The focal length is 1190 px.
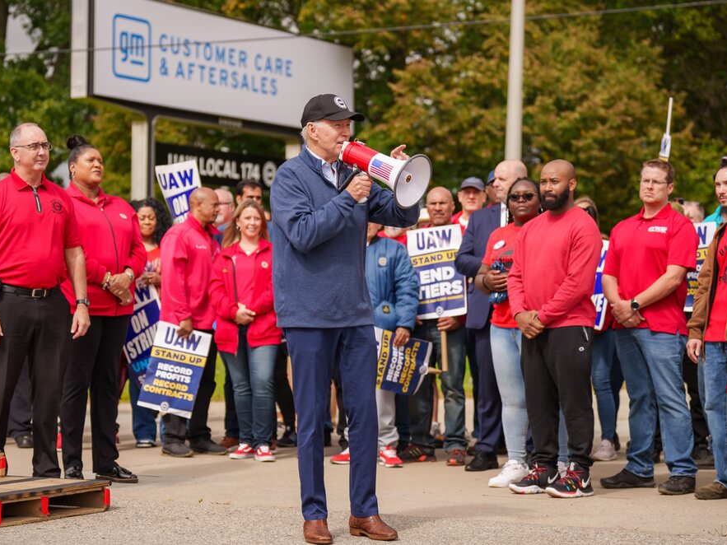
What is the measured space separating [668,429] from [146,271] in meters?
5.10

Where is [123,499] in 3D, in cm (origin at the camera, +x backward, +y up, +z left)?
(-736, -141, 149)

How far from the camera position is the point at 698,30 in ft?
98.1

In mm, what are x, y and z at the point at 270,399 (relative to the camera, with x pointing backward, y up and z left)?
(-10049, -1075, 787)

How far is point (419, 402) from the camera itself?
10.1 metres

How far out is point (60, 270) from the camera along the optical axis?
24.7 feet

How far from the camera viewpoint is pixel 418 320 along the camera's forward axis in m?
10.2

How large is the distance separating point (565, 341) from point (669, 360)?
34.8 inches

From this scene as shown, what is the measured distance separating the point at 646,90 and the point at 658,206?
18.3 m

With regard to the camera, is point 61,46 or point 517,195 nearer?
point 517,195

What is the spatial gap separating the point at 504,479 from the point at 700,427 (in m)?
2.85

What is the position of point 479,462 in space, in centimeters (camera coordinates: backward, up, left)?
(-935, -149, -91)

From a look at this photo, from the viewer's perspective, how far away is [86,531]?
6.23 m

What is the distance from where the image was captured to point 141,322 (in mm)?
11033

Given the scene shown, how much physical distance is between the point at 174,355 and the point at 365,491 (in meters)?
4.49

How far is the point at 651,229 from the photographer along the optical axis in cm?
831

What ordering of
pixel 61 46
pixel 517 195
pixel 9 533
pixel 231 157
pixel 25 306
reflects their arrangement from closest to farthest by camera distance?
pixel 9 533, pixel 25 306, pixel 517 195, pixel 231 157, pixel 61 46

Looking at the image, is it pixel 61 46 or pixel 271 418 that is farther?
pixel 61 46

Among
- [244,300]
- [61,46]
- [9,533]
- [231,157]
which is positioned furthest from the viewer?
[61,46]

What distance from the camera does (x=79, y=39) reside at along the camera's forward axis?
19.0 m

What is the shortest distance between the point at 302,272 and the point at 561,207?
8.11 ft

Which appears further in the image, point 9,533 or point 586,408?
point 586,408

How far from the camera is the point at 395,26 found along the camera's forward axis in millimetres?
26456
